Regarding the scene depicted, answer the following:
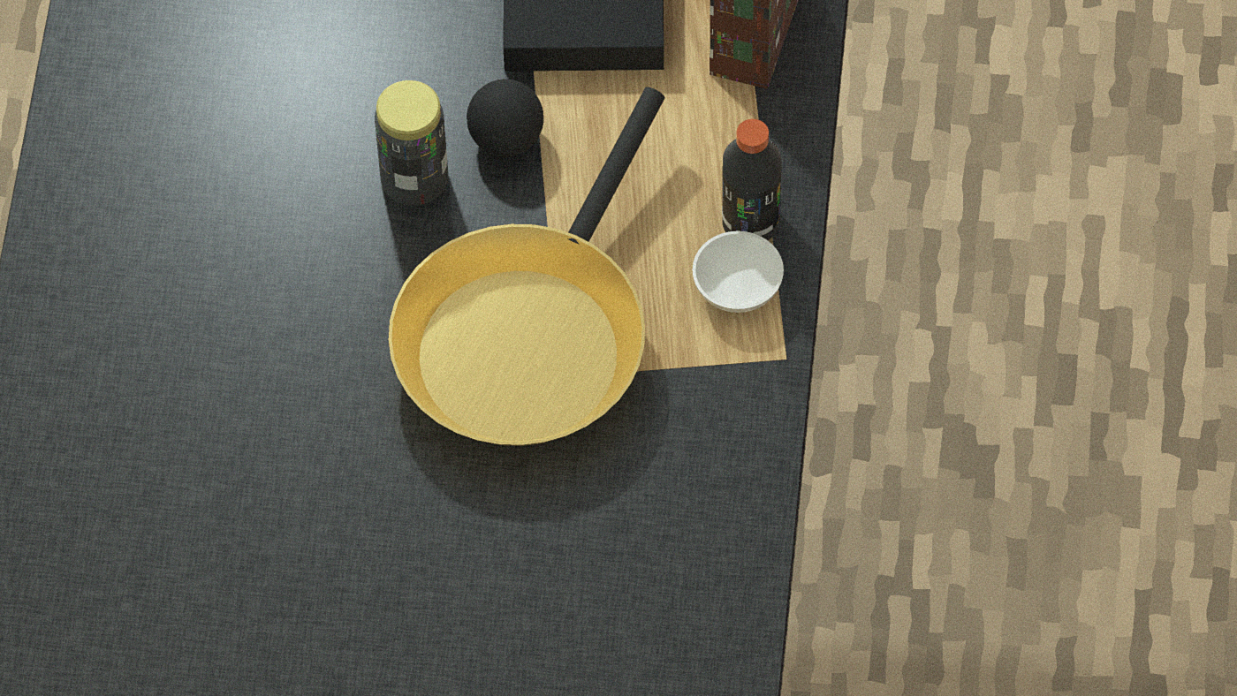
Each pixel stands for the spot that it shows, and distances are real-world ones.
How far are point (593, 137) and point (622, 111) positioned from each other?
1.60 inches

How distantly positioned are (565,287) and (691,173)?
17.7 centimetres

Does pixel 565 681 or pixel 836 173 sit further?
pixel 836 173

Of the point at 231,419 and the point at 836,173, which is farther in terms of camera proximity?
the point at 836,173

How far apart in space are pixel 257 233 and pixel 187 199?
0.259 ft

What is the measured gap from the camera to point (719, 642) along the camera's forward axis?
15.262 feet

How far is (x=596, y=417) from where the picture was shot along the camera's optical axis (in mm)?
4721

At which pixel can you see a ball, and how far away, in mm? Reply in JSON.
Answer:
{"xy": [504, 117], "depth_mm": 4862}

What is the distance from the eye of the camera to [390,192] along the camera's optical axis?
4881mm

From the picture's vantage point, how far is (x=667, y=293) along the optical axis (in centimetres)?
484.0

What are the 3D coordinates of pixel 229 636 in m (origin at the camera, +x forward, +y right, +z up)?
(4.662, -0.356, -0.264)

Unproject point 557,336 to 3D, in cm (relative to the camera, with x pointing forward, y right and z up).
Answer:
(481.3, -5.8, 1.0)

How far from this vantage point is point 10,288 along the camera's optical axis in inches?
191.07

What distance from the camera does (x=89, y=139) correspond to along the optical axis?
4.937m

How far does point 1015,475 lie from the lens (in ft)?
18.691

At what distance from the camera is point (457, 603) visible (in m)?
4.676

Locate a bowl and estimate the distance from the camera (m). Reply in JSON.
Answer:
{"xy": [738, 271], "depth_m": 4.847}

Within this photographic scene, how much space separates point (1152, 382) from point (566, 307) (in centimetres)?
113.5
